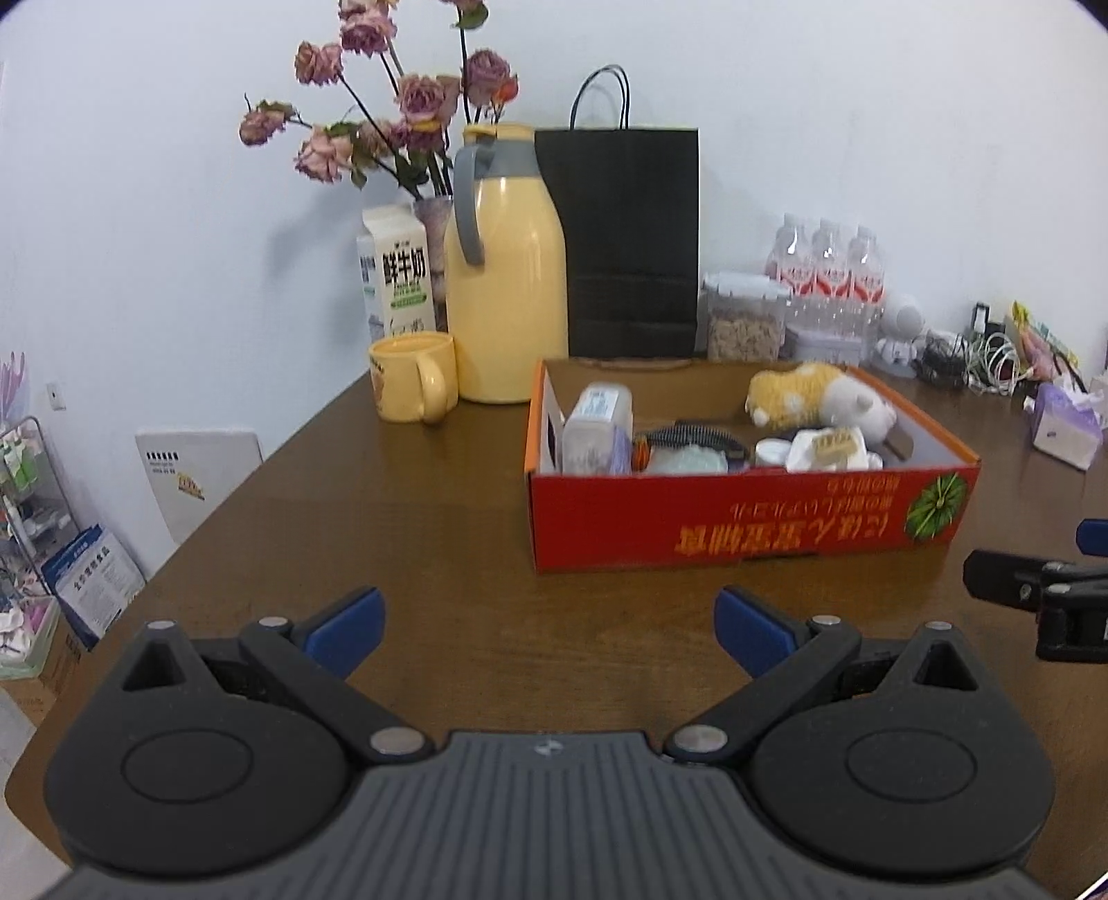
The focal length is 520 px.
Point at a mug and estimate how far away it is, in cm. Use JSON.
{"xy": [413, 370], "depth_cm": 50.5}
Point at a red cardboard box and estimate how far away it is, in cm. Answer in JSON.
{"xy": [632, 520], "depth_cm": 29.3}
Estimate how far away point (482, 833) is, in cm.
4.3
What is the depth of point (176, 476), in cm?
99.6
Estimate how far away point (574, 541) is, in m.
0.302
